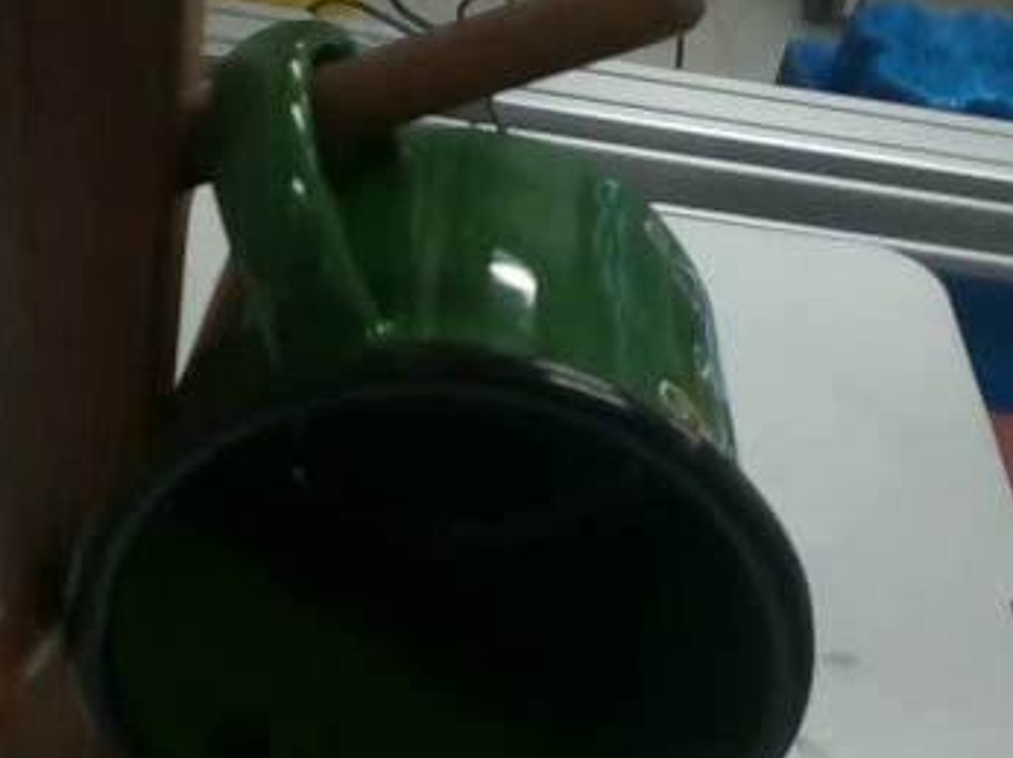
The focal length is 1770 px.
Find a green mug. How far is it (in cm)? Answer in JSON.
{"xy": [443, 542], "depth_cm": 29.3}
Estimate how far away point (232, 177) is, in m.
0.203
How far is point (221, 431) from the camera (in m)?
0.201
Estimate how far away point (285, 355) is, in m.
0.204
